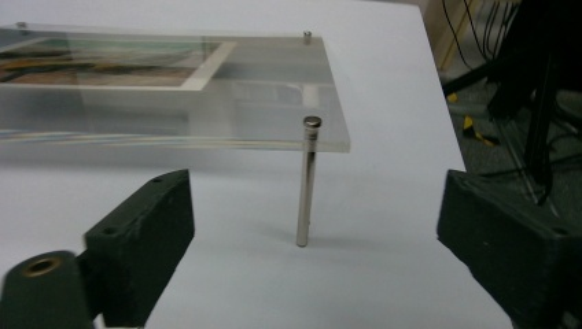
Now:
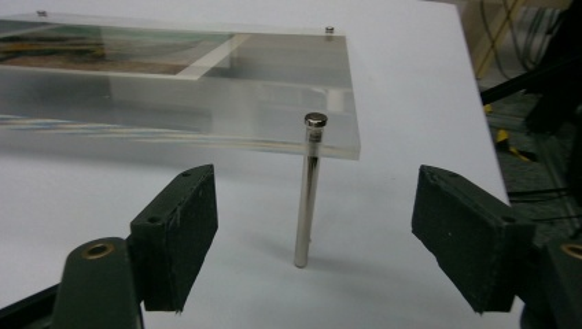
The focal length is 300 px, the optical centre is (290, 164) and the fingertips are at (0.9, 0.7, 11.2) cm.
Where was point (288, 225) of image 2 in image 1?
[286, 211]
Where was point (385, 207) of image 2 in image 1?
[370, 191]
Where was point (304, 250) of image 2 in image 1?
[304, 231]
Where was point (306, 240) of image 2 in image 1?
[306, 223]
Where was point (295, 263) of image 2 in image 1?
[297, 243]
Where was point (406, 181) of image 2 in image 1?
[386, 168]
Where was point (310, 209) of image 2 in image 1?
[309, 197]
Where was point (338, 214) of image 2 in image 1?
[330, 198]
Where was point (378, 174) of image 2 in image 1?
[362, 163]
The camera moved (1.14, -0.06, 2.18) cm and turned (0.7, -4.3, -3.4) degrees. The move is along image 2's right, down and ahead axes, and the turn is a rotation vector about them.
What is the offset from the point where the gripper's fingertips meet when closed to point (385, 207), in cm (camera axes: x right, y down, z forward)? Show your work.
Match in image 1: (370, 191)
Lens distortion: small
With the camera's turn undone = (370, 191) rotated by (-0.7, 4.3, 3.4) degrees = (393, 201)
Shift in x = 393 − 385 = 8 px, too small to triangulate
Estimated depth ≈ 15.9 cm
Right of the camera = (x − centre x) × depth ÷ focal length = (385 − 290) × 15.9 ÷ 300 = 5.0 cm
Down from the camera = (y − centre y) × depth ÷ focal length = (207 − 164) × 15.9 ÷ 300 = 2.3 cm
From the fingertips = (right, down, depth) − fingertips = (5.0, 2.3, 15.9) − (0.9, 0.7, 11.2) = (4.1, 1.6, 4.7) cm
Between the fingers? no
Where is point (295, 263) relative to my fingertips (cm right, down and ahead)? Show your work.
Match in image 1: (297, 243)
Lens distortion: small
With the camera's turn undone = (297, 243) rotated by (-0.7, 4.3, 3.4) degrees = (315, 248)
Shift in x = 315 − 295 = 20 px
Pixels from centre = 315 − 290 = 25 px
Depth = (focal length × move right − pixels from centre × move ahead) ÷ shift = (300 × 1.14 − 25 × 2.18) ÷ 20 = (342 − 54.5) ÷ 20 = 287.5 ÷ 20 = 14.4 cm
Right of the camera = (x − centre x) × depth ÷ focal length = (295 − 290) × 14.4 ÷ 300 = 0.2 cm
Down from the camera = (y − centre y) × depth ÷ focal length = (263 − 164) × 14.4 ÷ 300 = 4.8 cm
From the fingertips = (right, down, depth) − fingertips = (0.2, 4.8, 14.4) − (0.9, 0.7, 11.2) = (-0.7, 4.1, 3.2) cm
Between the fingers? no
